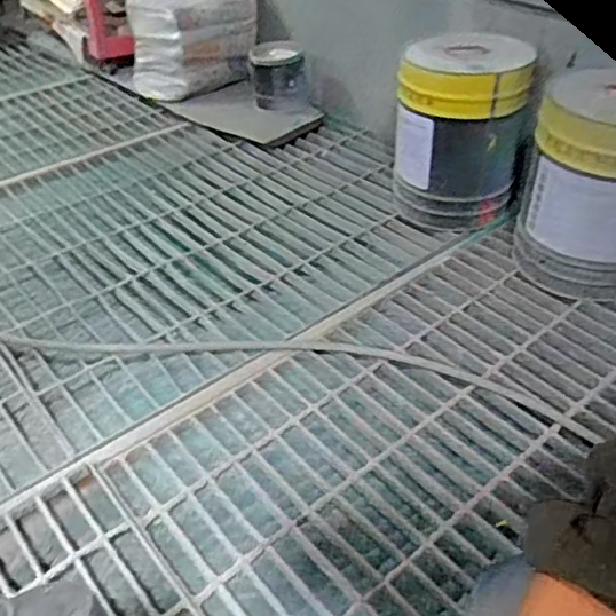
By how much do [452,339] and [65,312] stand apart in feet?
2.35

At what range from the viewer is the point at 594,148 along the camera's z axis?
3.202ft

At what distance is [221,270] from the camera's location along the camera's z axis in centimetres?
134.7

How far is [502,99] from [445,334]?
1.460ft

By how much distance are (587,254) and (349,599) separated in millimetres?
698

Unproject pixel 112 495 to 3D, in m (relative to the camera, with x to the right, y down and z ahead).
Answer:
(-0.274, 0.263, 0.910)

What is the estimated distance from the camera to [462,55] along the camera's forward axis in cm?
129.8

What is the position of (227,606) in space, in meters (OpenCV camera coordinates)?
(-0.100, 0.368, 0.801)

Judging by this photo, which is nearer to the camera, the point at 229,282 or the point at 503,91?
the point at 503,91

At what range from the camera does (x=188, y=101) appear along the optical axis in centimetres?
182.7

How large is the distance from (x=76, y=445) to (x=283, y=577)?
371 mm

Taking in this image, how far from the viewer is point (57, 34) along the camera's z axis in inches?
81.17

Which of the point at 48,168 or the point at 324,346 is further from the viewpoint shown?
the point at 48,168

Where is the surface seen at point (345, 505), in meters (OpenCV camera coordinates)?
(0.051, 0.270, 0.889)

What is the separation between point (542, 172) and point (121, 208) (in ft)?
2.99

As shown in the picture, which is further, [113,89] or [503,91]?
[113,89]

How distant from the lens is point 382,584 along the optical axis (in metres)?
0.80

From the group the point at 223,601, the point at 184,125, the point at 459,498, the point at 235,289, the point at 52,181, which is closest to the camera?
the point at 223,601

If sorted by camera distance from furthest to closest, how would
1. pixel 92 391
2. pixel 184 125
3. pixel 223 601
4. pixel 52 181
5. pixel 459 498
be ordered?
pixel 184 125 → pixel 52 181 → pixel 92 391 → pixel 459 498 → pixel 223 601

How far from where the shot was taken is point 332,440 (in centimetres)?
98.3

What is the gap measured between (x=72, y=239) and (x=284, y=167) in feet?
1.79

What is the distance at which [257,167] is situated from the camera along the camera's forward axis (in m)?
1.65

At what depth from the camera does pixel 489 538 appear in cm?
84.6
